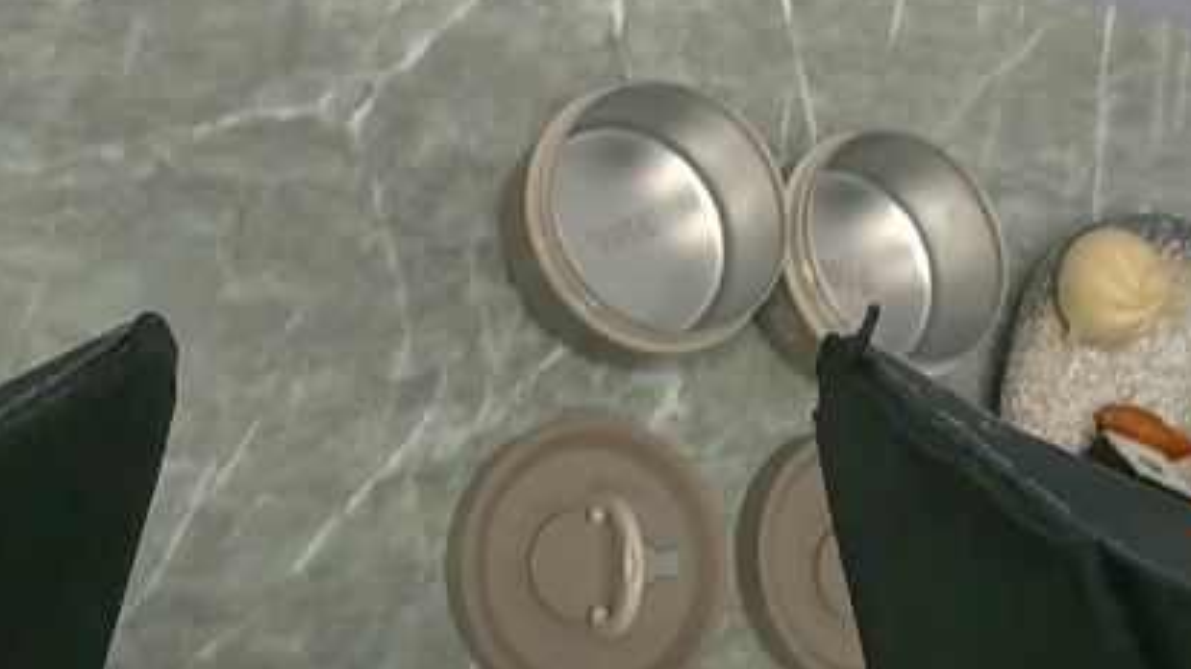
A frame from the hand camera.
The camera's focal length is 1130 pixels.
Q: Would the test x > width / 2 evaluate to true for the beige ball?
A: yes
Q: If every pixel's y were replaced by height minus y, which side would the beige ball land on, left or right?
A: right
